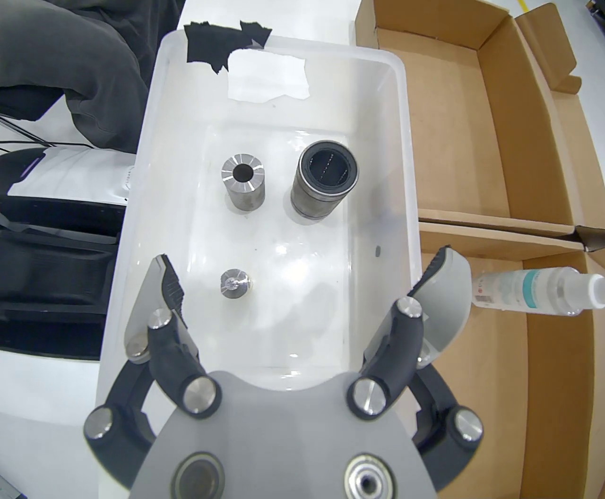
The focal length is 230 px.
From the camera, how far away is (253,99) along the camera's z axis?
22.8 centimetres

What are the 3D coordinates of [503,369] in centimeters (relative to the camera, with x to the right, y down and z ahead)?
(24.0, 14.6, 23.7)

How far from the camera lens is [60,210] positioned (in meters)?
0.470

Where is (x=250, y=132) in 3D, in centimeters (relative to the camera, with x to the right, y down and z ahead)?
(-5.2, -12.8, 26.4)

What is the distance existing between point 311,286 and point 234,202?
0.120 metres

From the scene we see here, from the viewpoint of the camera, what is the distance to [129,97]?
0.424m

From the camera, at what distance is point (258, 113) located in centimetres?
24.7

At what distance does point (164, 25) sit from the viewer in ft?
1.677

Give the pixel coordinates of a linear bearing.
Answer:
(326, 178)

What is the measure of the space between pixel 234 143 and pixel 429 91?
277 millimetres

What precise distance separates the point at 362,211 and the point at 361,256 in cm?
4.8

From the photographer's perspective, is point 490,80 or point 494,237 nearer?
point 494,237

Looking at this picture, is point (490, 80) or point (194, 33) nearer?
point (194, 33)

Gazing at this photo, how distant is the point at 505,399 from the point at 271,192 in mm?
355

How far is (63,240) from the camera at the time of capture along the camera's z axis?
489mm

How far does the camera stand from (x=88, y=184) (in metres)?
0.455

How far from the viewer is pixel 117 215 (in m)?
0.484

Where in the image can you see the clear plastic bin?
(407,141)

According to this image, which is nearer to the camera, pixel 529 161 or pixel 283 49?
pixel 283 49

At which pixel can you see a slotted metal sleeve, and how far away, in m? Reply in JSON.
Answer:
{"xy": [243, 183], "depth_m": 0.199}
